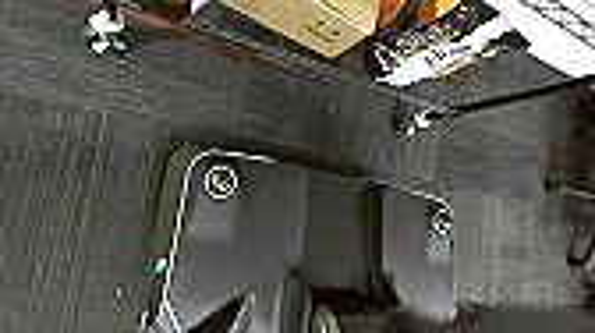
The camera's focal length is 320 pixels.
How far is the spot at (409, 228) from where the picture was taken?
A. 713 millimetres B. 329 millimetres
A. 713 millimetres
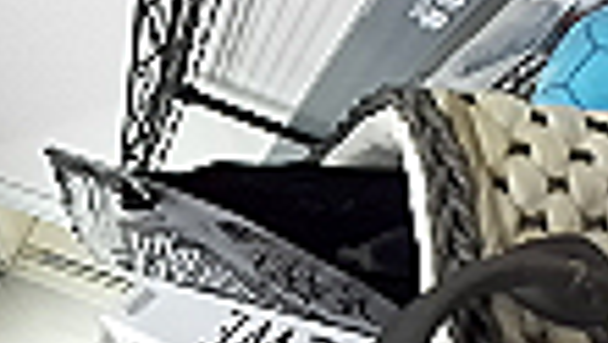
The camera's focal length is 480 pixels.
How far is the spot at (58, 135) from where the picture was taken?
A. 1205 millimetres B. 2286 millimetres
A. 1205 millimetres
